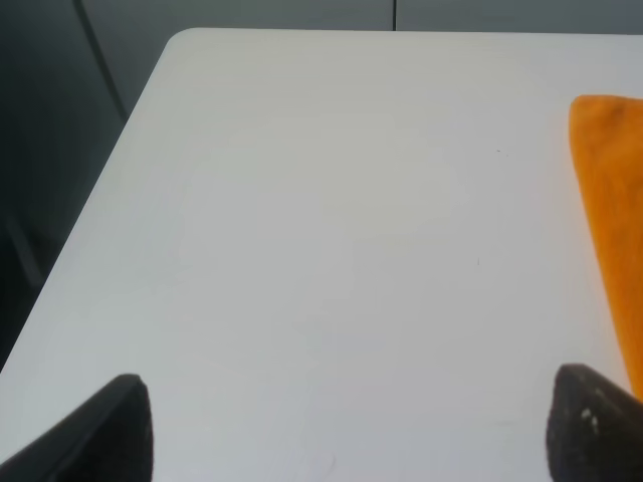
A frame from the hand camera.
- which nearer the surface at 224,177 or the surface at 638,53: The surface at 224,177
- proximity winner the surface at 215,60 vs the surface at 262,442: The surface at 262,442
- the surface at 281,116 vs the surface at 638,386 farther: The surface at 281,116
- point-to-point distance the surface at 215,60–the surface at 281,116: 12.0 cm
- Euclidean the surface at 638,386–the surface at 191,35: 54.5 cm
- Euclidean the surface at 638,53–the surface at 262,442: 52.9 cm
